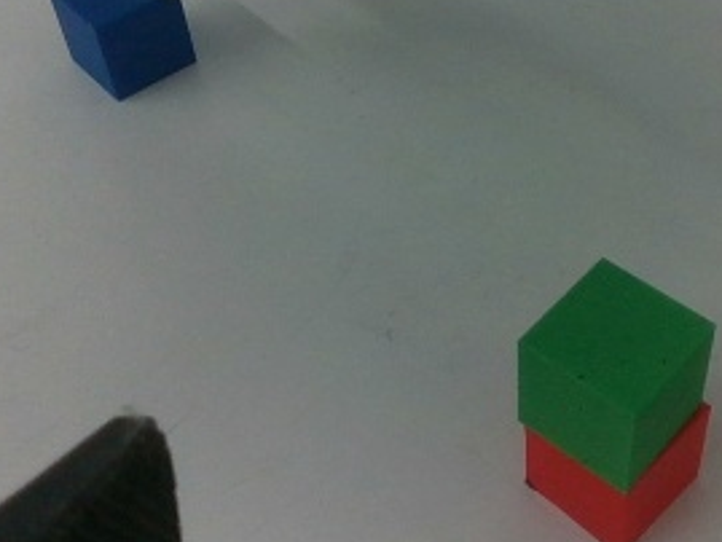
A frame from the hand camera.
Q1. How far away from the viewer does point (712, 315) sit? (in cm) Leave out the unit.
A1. 54.0

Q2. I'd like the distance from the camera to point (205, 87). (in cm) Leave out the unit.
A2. 66.6

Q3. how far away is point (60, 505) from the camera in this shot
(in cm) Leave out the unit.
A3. 9.9

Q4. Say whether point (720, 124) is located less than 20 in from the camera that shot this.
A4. no

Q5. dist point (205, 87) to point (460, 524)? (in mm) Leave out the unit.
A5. 295

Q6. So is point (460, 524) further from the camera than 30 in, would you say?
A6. no

